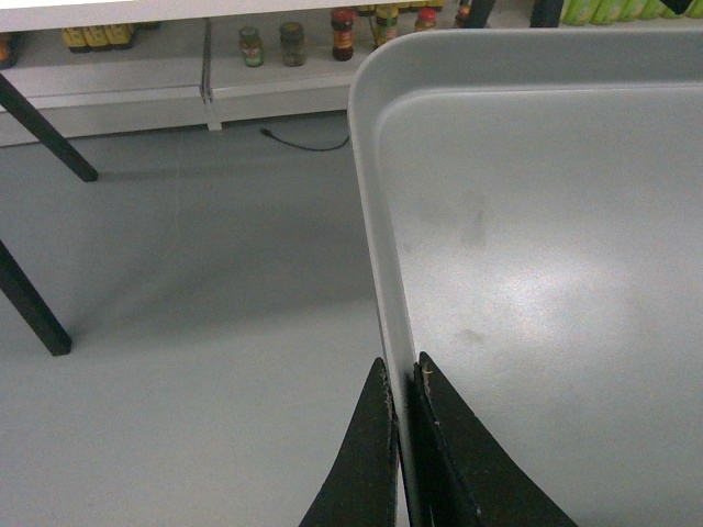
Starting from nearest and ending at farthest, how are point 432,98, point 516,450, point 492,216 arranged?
point 516,450 → point 492,216 → point 432,98

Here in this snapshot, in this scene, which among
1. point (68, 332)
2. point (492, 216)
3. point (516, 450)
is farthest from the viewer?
point (68, 332)

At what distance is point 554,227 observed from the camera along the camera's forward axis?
12.3 cm

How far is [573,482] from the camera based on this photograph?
3.69 inches

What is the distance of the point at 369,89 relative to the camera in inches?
5.20

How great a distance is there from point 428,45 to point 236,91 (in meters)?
1.32

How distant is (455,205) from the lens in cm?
12.7

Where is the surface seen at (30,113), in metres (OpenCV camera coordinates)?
(-0.740, -0.362, 1.000)

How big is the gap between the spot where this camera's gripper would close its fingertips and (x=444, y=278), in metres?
0.03

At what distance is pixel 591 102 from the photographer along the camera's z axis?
0.487 feet

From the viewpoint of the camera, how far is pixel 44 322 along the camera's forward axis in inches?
36.81

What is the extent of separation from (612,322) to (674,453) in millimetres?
33

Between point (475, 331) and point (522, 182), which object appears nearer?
point (475, 331)

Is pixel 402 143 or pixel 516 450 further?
pixel 402 143

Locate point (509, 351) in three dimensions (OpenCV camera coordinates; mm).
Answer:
(37, 19, 106)

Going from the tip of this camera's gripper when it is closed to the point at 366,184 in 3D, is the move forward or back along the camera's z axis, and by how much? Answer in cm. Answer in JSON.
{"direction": "forward", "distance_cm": 2.2}

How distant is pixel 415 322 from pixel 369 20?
5.400ft

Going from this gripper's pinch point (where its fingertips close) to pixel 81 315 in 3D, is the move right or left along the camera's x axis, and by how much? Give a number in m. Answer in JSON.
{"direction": "left", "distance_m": 0.661}

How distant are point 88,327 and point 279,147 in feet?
2.44

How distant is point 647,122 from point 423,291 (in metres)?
0.10

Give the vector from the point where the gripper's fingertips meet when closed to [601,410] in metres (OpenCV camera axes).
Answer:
(0.048, 0.009, 0.001)

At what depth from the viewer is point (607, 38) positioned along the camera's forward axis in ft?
0.46

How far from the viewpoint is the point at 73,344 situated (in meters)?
1.01

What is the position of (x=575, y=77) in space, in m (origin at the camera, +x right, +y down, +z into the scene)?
(0.075, -0.067, 0.150)

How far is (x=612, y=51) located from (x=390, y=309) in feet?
0.39

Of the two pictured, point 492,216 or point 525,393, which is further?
point 492,216

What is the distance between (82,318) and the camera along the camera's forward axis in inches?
40.95
